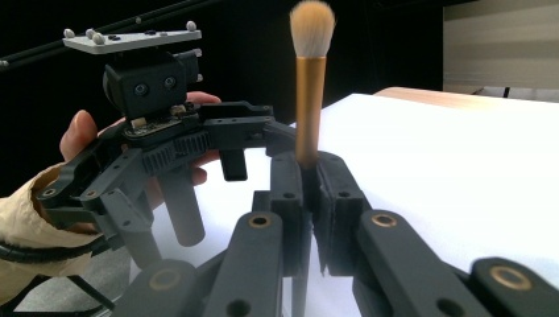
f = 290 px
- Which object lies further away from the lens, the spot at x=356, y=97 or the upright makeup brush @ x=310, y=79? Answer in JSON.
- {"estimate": "spot at x=356, y=97"}
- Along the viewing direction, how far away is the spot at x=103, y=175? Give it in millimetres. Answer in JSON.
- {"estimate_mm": 138}
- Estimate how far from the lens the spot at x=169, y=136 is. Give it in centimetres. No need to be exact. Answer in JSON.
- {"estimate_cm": 18}
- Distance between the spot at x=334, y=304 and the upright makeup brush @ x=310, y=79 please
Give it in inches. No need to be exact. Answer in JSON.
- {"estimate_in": 8}
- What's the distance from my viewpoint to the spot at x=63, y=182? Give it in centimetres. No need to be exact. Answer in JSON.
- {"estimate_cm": 13}
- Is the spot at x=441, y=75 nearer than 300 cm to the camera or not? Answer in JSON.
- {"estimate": true}
